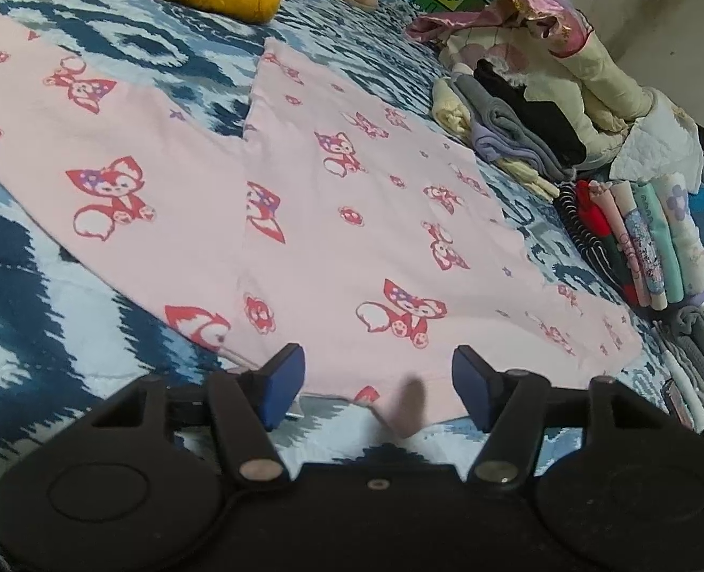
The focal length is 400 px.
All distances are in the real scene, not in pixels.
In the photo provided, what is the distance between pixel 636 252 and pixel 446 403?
20.17 inches

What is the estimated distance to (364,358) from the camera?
0.173 m

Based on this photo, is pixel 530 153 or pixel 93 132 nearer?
pixel 93 132

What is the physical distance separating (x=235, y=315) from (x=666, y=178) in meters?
0.644

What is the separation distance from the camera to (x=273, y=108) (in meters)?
0.263

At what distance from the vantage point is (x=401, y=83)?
1.737ft

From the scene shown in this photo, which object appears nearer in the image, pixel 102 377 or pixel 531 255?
pixel 102 377

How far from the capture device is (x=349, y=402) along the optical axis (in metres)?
0.163

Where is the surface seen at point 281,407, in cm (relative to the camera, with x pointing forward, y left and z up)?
(11.1, 2.1, -3.5)

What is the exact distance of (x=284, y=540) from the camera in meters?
0.048

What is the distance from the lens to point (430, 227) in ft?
0.924

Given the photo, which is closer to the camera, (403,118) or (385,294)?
(385,294)

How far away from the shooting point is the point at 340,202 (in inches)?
9.37

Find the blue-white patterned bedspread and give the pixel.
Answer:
(31,303)

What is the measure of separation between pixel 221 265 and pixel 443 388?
0.389 feet

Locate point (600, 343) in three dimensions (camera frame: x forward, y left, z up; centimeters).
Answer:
(34.4, -25.0, -6.2)

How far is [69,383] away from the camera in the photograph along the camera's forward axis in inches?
3.93

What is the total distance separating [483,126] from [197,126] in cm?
41.2
